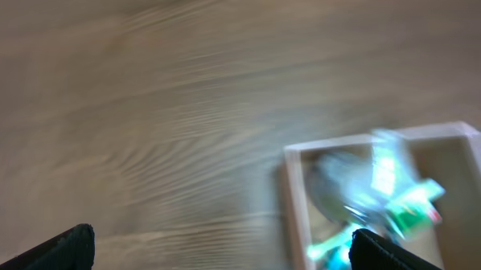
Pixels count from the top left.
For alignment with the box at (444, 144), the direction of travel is right.
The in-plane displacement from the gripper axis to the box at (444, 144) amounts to 0.250 metres to the right and 0.056 metres down.
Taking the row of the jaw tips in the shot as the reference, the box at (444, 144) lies above it.
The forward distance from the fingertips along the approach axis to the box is 0.194 metres.
